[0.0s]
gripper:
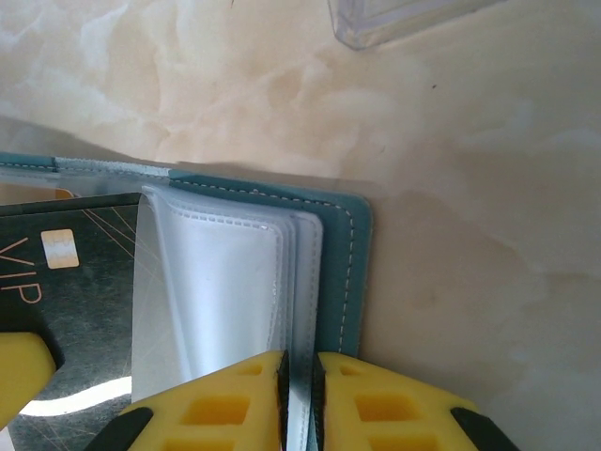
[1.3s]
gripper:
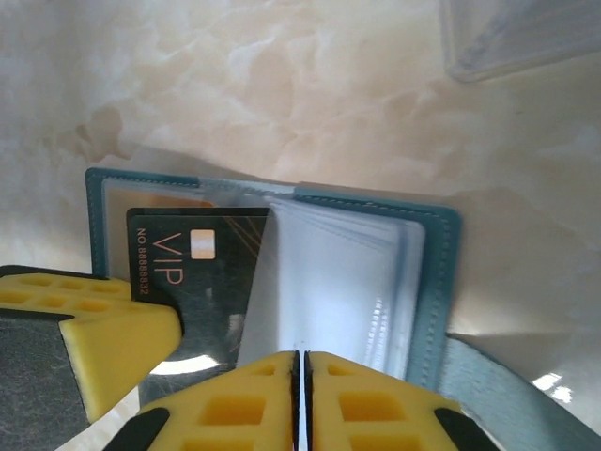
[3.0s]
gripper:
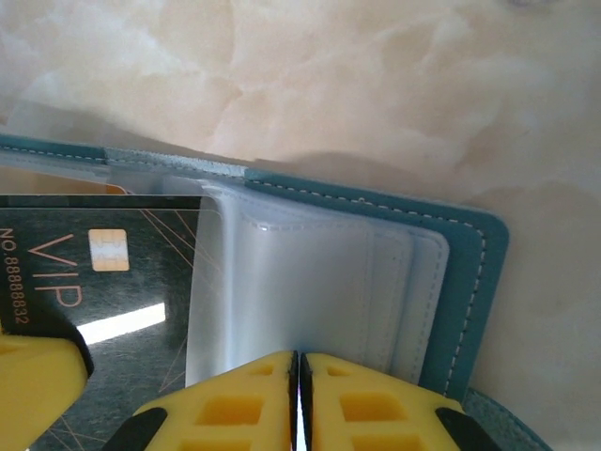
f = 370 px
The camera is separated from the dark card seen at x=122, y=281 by 9.4 centimetres.
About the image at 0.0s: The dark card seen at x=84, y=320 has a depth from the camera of 10.8 centimetres.
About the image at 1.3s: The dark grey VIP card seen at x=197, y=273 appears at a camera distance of 13.9 centimetres.
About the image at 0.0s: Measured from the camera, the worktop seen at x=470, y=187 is 7.1 centimetres away.
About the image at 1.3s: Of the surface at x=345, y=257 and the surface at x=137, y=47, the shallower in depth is the surface at x=345, y=257.
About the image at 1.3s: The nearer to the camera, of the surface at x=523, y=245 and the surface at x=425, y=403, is the surface at x=425, y=403.
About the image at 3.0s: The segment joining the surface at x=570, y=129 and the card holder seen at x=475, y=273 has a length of 3.0 centimetres.
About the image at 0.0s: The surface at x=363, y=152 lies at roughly 7.9 centimetres from the camera.
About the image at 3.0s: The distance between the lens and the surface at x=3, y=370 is 8.1 centimetres.
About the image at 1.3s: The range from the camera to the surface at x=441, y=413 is 6.2 centimetres.
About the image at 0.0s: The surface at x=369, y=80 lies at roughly 7.5 centimetres from the camera.
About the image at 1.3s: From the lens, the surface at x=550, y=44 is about 9.2 centimetres away.
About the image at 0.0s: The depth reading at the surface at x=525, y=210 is 6.8 centimetres.
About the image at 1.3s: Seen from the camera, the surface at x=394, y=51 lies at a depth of 11.1 centimetres.
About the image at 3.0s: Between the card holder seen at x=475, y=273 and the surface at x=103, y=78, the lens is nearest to the card holder seen at x=475, y=273.
